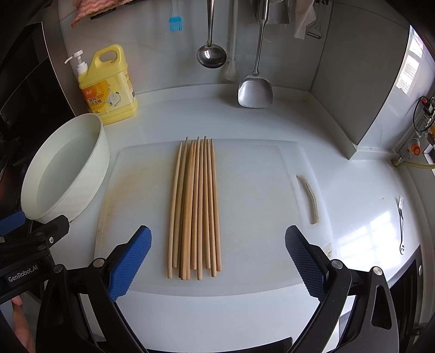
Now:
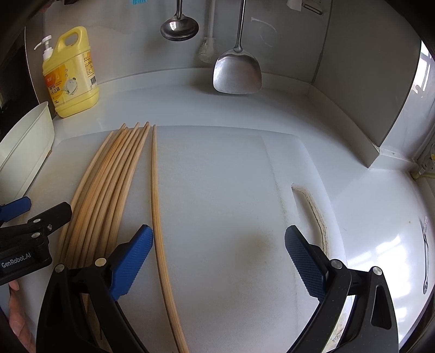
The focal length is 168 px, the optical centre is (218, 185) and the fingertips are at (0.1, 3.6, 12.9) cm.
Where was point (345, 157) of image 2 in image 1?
[332, 153]
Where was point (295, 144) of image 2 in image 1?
[297, 149]
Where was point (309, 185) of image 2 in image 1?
[307, 177]
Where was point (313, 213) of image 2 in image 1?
[309, 193]
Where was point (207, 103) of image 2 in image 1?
[233, 115]
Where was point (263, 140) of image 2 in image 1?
[278, 147]
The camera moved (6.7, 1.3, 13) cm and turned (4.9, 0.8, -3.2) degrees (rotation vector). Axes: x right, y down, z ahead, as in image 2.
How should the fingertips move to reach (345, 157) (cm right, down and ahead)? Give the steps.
Same point in image 1: (332, 153)
Lens distortion: large, but it mostly cancels out here
Corrected for the turn = (332, 153) rotated by (-4.9, -0.8, 3.2) degrees = (329, 174)
Parallax in y = 174 − 157 = 17 px
Pixels from centre = 174 − 185 = -11 px
Depth = (focal length × move down − pixels from centre × move ahead) ÷ parallax = (168 × 1.3 − (-11) × 13) ÷ 17 = (218.4 − (-143)) ÷ 17 = 361.4 ÷ 17 = 21.3 cm
Right of the camera ≈ 20.8 cm
Down from the camera ≈ -4.5 cm
Offset = (right, down, depth) − fingertips = (20.8, -4.5, 21.3) − (0.1, 3.6, 12.9) = (20.7, -8.1, 8.4) cm
Would closing now pinch that exact spot? no
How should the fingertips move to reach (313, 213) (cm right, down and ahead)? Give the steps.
Same point in image 1: (309, 193)
Lens distortion: too large to triangulate
Depth ≈ 14.0 cm
Right of the camera ≈ 9.1 cm
Down from the camera ≈ 2.8 cm
Offset = (right, down, depth) − fingertips = (9.1, 2.8, 14.0) − (0.1, 3.6, 12.9) = (9.0, -0.8, 1.1) cm
Would closing now pinch that exact spot? no
